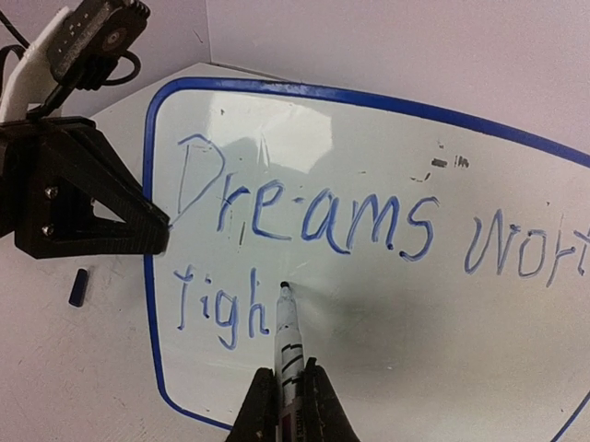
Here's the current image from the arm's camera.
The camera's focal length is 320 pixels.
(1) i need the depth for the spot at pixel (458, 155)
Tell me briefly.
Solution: Roughly 11.2cm.
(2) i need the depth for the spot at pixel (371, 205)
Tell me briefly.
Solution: Roughly 12.5cm.
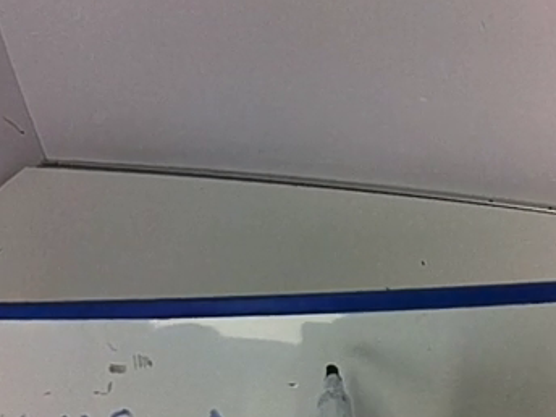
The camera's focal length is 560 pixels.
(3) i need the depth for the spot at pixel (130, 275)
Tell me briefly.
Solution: Roughly 53.3cm.
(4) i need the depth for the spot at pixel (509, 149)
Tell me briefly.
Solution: Roughly 51.6cm.
